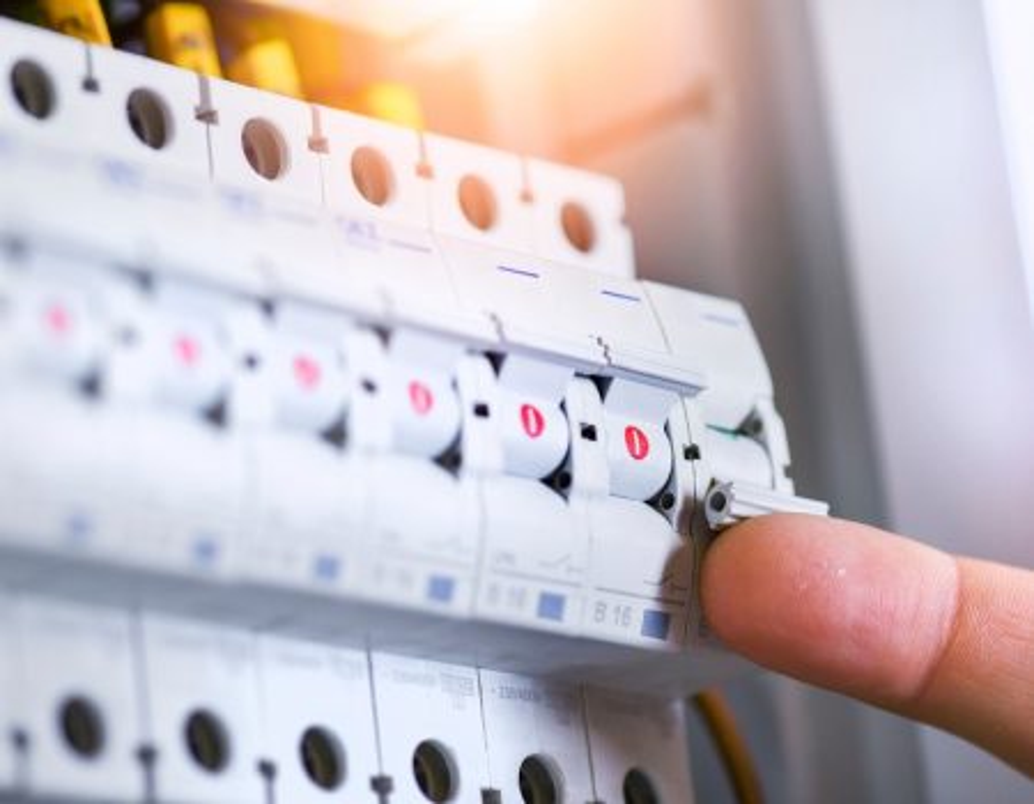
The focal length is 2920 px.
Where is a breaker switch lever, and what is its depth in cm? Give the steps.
Location: (754, 504)
Opposite edges: (706, 504), (828, 506)
Size in the image = √((828 − 706)² + (506 − 504)²) = 122 px
Real size ≈ 1.5 cm
Distance = focal length × real size ÷ size in the image = 2920 × 1.5 ÷ 122 = 35.9 cm
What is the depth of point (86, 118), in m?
0.335
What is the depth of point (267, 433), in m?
0.315
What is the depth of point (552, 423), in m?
0.345
